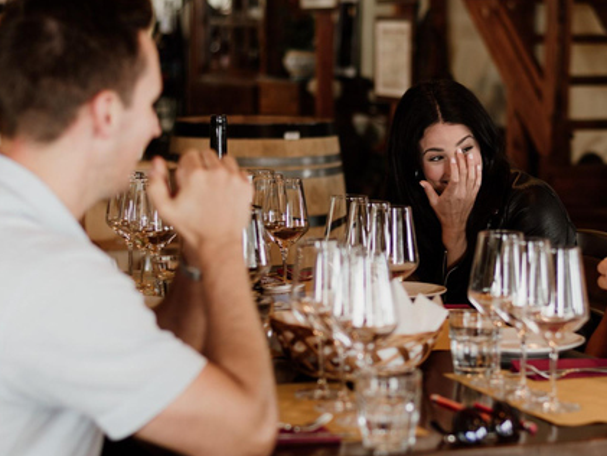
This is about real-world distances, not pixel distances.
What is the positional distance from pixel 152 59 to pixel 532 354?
840 mm

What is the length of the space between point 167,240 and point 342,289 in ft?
3.83

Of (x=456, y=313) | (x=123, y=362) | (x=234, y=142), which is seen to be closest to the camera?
(x=123, y=362)

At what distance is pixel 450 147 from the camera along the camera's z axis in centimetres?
296

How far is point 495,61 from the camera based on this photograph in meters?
6.56

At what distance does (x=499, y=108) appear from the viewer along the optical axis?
7830mm

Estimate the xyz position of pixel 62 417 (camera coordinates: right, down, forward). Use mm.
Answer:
(-301, 237, 1480)

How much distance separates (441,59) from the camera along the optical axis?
7.77 m

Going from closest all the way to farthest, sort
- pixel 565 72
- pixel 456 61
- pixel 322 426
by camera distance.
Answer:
pixel 322 426 → pixel 565 72 → pixel 456 61

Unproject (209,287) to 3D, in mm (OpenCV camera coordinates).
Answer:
(-125, 80, 1579)

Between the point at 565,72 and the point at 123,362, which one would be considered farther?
the point at 565,72

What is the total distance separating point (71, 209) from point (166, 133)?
24.7 feet

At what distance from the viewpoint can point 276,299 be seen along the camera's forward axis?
92.6 inches

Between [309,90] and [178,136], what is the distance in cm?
394

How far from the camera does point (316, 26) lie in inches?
333

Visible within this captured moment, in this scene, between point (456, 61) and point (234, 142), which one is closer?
point (234, 142)

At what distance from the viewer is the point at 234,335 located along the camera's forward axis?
1519mm

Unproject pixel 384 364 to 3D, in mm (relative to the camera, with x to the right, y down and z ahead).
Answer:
(123, 208, 1792)

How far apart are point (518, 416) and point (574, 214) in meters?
4.47

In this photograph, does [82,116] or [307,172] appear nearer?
[82,116]

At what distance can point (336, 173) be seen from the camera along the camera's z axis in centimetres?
480

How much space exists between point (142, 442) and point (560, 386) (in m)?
0.65

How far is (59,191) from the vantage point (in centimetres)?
153
